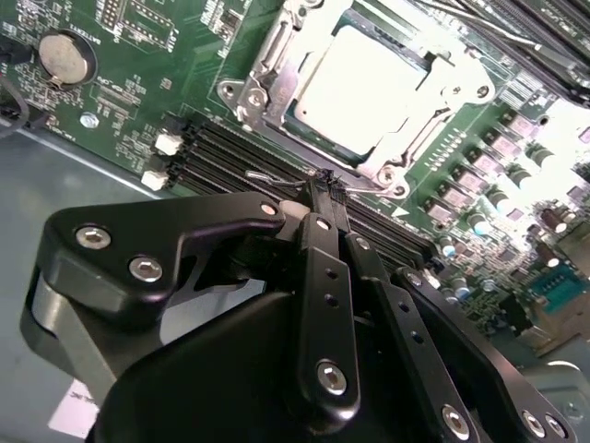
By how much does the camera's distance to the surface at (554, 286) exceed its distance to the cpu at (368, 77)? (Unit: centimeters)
5.2 cm
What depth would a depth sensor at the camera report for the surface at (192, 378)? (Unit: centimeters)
6.0 cm
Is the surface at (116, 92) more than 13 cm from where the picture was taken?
yes
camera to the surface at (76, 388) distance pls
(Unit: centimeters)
10.6 cm
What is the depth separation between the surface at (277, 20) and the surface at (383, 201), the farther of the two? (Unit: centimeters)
4.6 cm
